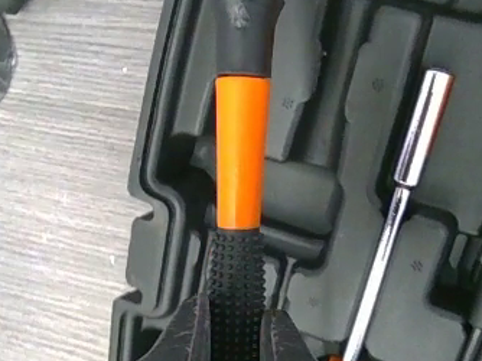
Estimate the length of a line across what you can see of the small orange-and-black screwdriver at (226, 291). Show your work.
Physical span ≈ 1.3 cm
Edge pixels: (206, 290), (262, 293)
Span in the image = √((262 - 206)² + (293 - 290)²) = 56 px
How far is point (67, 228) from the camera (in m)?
0.268
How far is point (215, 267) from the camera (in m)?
0.139
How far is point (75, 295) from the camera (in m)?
0.278
